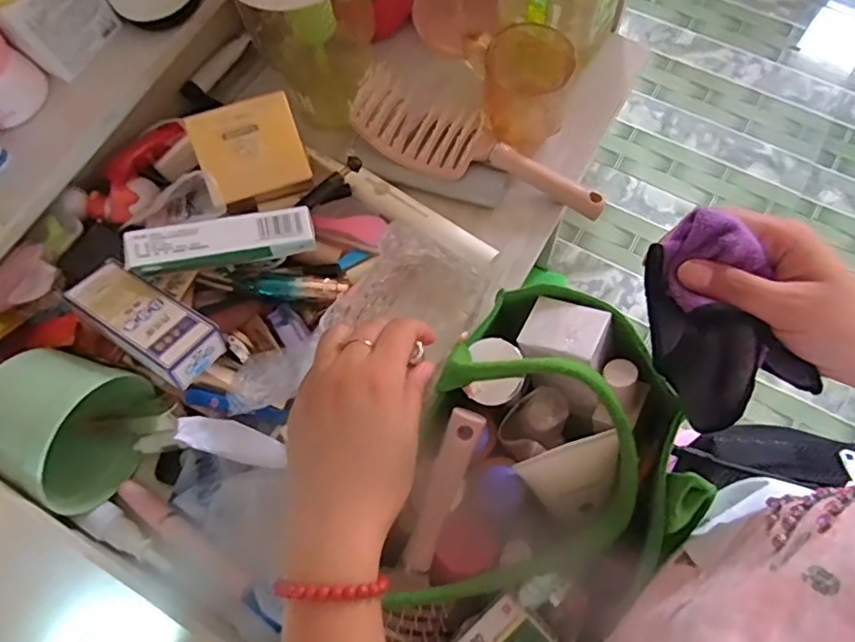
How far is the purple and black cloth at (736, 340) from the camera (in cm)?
34.0
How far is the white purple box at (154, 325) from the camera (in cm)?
43.5
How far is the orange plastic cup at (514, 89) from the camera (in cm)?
52.7
